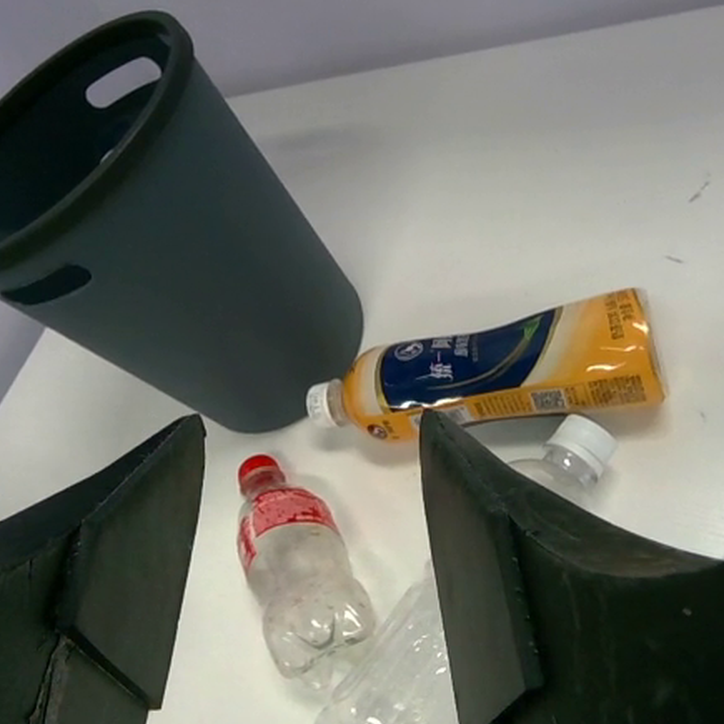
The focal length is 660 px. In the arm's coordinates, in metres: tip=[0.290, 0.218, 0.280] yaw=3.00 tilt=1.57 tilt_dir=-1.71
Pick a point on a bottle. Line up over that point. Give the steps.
Bottle: at (292, 551)
Going straight down, the gripper lands at: (582, 673)
Error right in the picture ≈ -0.131 m
Error up in the picture ≈ 0.068 m
Picture right, in the arm's axes = (cos(yaw), sin(yaw)) = (cos(3.00), sin(3.00)) = (-0.990, 0.141)
Picture up, in the arm's axes = (-sin(yaw), cos(yaw)) = (-0.141, -0.990)
Move = error right · picture right + error up · picture up = -0.131 · (-0.990, 0.141) + 0.068 · (-0.141, -0.990) = (0.120, -0.086) m
Goal = tip + move = (0.290, 0.218) + (0.120, -0.086) = (0.410, 0.132) m
Length of the move = √(0.120² + (-0.086)²) = 0.148 m
Lined up already (within 0.02 m)? 0.148 ≥ 0.02, so no
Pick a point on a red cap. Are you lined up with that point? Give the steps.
Red cap: at (258, 463)
Going straight down, the gripper lands at: (582, 673)
Error right in the picture ≈ -0.176 m
Error up in the picture ≈ 0.149 m
Picture right, in the arm's axes = (cos(yaw), sin(yaw)) = (cos(3.00), sin(3.00)) = (-0.990, 0.141)
Picture up, in the arm's axes = (-sin(yaw), cos(yaw)) = (-0.141, -0.990)
Move = error right · picture right + error up · picture up = -0.176 · (-0.990, 0.141) + 0.149 · (-0.141, -0.990) = (0.153, -0.172) m
Goal = tip + move = (0.290, 0.218) + (0.153, -0.172) = (0.443, 0.046) m
Length of the move = √(0.153² + (-0.172)²) = 0.230 m
Lined up (within 0.02 m)? 0.230 ≥ 0.02, so no
